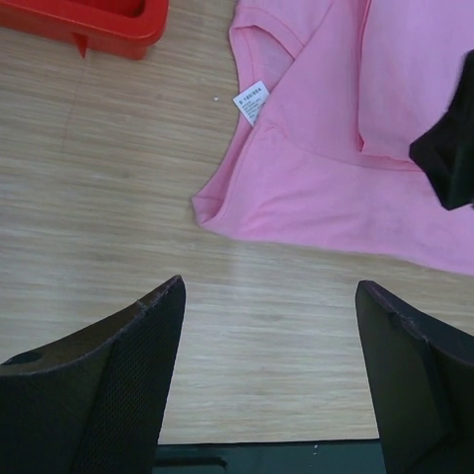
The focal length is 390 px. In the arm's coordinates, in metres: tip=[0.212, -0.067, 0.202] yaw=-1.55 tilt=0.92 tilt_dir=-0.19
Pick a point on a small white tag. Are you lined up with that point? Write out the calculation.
Small white tag: at (252, 99)
Where the gripper would land if lowered vertically: (215, 263)
Error right in the picture ≈ 0.030 m
Error up in the picture ≈ 0.144 m
Picture right, in the arm's axes = (cos(yaw), sin(yaw)) = (cos(-1.55), sin(-1.55)) = (0.021, -1.000)
Picture up, in the arm's axes = (-sin(yaw), cos(yaw)) = (1.000, 0.021)
Move = error right · picture right + error up · picture up = 0.030 · (0.021, -1.000) + 0.144 · (1.000, 0.021) = (0.145, -0.027) m
New position = tip + move = (0.212, -0.067) + (0.145, -0.027) = (0.357, -0.094) m
Length of the move = √(0.145² + (-0.027)²) = 0.147 m
Lined up (within 0.02 m)? 0.147 ≥ 0.02, so no
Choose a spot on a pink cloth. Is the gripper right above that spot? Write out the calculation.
Pink cloth: at (358, 74)
Where the gripper would land if lowered vertically: (215, 263)
Error right in the picture ≈ 0.134 m
Error up in the picture ≈ 0.178 m
Picture right, in the arm's axes = (cos(yaw), sin(yaw)) = (cos(-1.55), sin(-1.55)) = (0.021, -1.000)
Picture up, in the arm's axes = (-sin(yaw), cos(yaw)) = (1.000, 0.021)
Move = error right · picture right + error up · picture up = 0.134 · (0.021, -1.000) + 0.178 · (1.000, 0.021) = (0.181, -0.130) m
New position = tip + move = (0.212, -0.067) + (0.181, -0.130) = (0.393, -0.197) m
Length of the move = √(0.181² + (-0.130)²) = 0.223 m
Lined up (within 0.02 m)? 0.223 ≥ 0.02, so no
